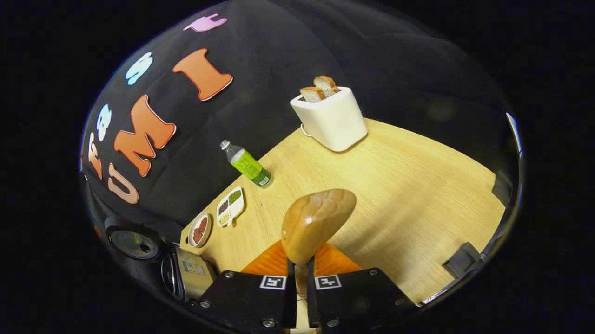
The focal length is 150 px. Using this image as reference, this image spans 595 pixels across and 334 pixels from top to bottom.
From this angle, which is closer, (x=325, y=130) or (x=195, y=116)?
(x=325, y=130)

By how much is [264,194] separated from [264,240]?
0.165m

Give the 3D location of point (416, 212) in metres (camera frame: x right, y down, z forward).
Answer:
(0.188, 0.075, 0.171)

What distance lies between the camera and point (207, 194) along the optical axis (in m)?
0.636

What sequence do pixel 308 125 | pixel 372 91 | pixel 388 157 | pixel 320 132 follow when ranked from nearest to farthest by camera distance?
pixel 388 157
pixel 320 132
pixel 308 125
pixel 372 91

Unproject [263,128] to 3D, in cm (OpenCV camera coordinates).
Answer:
(-14.3, -19.8, 58.3)

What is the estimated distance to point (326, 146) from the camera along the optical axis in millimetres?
376

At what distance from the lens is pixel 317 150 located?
1.412ft

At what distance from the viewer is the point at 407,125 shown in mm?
521

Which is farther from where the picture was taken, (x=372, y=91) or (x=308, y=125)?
(x=372, y=91)

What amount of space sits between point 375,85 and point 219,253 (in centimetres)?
94.4

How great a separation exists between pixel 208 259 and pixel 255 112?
656 millimetres

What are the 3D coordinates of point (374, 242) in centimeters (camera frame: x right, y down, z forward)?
(11.8, 12.7, 18.4)

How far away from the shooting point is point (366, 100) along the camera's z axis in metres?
0.595

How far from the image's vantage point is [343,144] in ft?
1.086

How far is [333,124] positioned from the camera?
296mm

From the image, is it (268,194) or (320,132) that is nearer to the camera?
(320,132)

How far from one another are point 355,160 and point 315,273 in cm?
29.4

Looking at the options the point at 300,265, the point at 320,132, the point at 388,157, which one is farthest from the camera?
the point at 320,132

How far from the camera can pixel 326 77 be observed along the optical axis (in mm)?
271

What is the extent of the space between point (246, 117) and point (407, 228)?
2.043 ft

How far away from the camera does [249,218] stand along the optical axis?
393 mm

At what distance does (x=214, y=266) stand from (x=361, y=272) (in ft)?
1.595
